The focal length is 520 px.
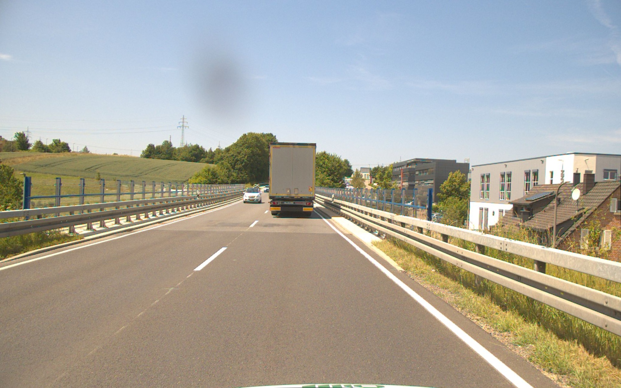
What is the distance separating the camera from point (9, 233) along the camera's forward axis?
1167cm

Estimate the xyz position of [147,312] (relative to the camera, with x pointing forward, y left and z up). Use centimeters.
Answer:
(668, 215, -148)

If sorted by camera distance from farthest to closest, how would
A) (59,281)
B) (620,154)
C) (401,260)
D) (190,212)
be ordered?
(620,154), (190,212), (401,260), (59,281)

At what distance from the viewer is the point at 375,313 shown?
6.66 metres

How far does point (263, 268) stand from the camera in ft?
34.2

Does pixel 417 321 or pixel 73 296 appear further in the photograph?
pixel 73 296

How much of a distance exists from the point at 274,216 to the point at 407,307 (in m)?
23.9

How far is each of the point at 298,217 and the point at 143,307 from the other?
2259cm

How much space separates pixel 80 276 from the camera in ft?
30.3

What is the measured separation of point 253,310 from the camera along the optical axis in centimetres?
677

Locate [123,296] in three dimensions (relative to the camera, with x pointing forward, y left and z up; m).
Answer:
(7.50, 2.77, -1.45)

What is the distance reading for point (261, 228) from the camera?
2139cm

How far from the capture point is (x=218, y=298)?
7391 mm

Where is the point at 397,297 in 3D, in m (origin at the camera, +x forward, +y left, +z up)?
(7.70, -1.21, -1.50)

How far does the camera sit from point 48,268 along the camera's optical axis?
1013 centimetres

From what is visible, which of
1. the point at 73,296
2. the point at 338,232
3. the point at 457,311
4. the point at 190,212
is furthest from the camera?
the point at 190,212

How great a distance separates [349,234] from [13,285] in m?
12.2

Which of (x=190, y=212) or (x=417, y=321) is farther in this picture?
(x=190, y=212)

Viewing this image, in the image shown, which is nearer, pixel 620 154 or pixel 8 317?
pixel 8 317

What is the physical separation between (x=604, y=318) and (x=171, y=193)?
102ft

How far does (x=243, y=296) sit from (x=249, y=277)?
159 cm

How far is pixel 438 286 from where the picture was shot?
8.70 m

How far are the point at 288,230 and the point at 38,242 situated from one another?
9285 mm
